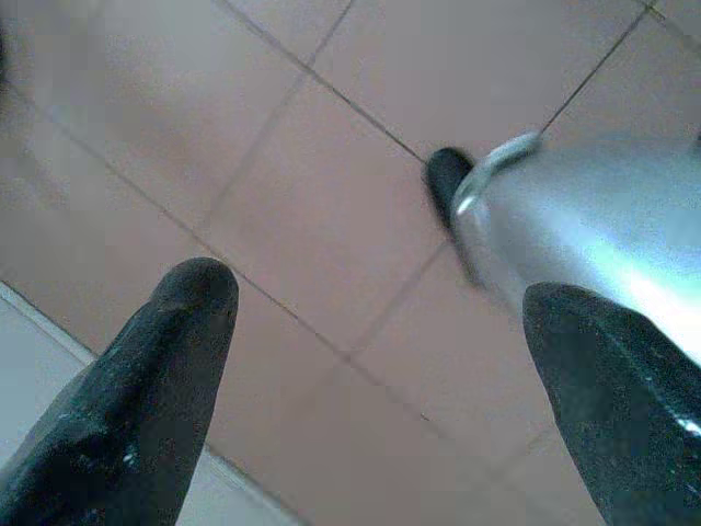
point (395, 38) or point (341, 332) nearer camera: point (395, 38)
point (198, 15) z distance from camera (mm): 613
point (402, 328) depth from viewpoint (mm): 663
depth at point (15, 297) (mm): 762
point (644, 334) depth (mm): 69
